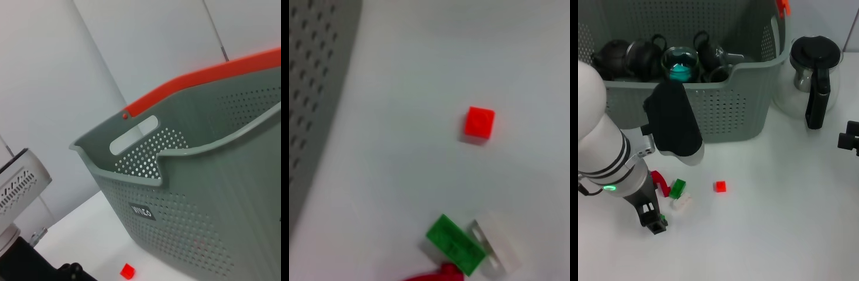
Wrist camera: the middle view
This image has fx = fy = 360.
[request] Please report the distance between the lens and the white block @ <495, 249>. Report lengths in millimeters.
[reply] 190 mm.
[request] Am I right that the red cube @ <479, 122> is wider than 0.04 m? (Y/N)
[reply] N.
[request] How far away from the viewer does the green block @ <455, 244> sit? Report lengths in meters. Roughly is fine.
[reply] 0.20 m.
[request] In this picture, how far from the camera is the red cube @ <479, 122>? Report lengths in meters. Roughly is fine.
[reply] 0.21 m.
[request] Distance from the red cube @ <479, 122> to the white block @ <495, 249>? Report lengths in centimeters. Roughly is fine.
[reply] 7 cm.
